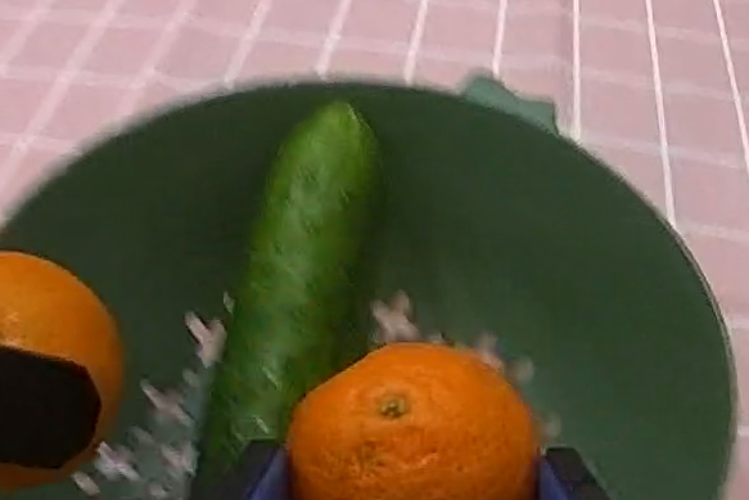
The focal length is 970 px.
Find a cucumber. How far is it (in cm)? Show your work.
Position in the image: (297, 298)
Edges: (241, 282), (358, 312)
Apparent span = sqrt((358 - 241)^2 + (312 - 282)^2) = 121 px
True span ≈ 3.3 cm
Distance = focal length * true span / apparent span = 970 * 3.3 / 121 = 26.5 cm
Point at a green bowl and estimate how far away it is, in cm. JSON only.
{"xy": [518, 241], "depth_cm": 28.8}
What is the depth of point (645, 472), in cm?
23.9
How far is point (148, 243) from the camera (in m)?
0.284
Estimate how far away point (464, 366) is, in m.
0.145
